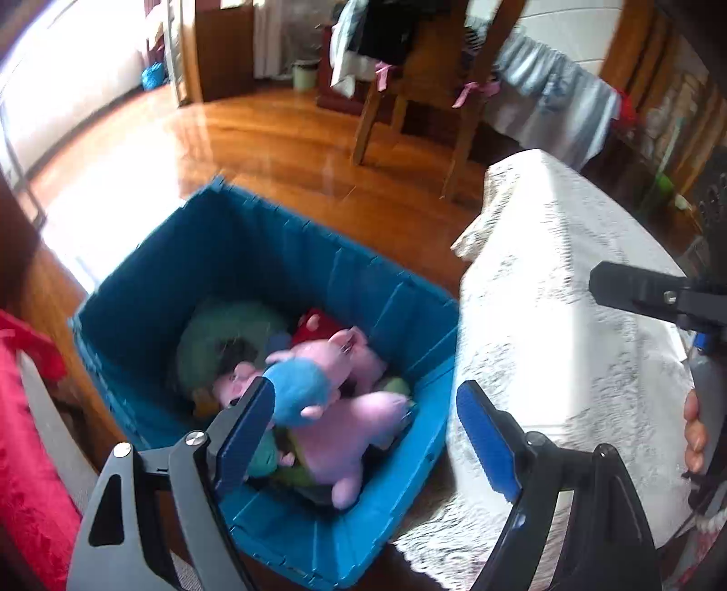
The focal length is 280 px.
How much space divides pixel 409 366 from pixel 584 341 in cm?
37.8

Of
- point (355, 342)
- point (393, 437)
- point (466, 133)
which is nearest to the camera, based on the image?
point (393, 437)

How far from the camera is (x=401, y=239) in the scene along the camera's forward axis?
821 mm

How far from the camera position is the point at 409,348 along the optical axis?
0.486m

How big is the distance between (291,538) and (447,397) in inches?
10.76

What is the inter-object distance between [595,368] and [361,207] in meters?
0.828

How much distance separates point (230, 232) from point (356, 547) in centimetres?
57.3

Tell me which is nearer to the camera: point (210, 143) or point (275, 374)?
point (275, 374)

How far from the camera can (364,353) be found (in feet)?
1.694

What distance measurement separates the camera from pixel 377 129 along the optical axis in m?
1.202

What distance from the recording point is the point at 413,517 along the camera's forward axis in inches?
10.02

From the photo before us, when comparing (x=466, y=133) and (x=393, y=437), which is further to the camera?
(x=466, y=133)

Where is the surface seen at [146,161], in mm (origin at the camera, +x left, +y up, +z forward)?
(1166, 785, 999)

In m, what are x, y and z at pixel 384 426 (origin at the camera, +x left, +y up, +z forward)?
(-0.032, -0.184, 0.407)

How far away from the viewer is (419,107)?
111.3cm

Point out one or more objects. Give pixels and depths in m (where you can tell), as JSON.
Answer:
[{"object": "wooden chair", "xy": [429, 79], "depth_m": 0.664}, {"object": "green ring-shaped cushion", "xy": [213, 336]}, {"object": "deep blue plastic crate", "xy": [191, 254], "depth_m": 0.481}, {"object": "white lace-patterned cloth", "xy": [567, 318]}, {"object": "glossy wooden floor", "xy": [255, 141], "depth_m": 1.074}]

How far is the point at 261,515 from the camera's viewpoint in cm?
26.3

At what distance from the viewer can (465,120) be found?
72.5 centimetres
